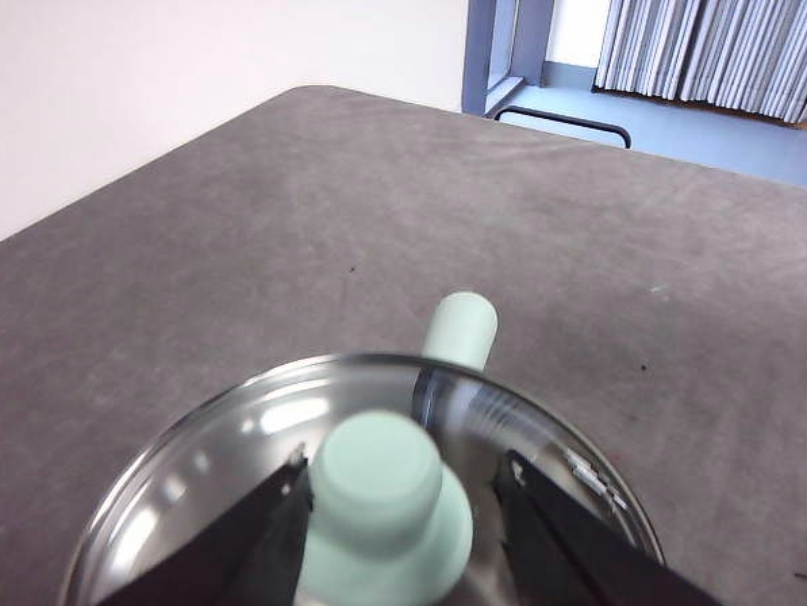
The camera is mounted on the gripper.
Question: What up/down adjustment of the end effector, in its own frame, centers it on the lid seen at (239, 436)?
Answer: 40 millimetres down

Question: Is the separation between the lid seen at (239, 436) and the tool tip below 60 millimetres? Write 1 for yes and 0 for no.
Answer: 0

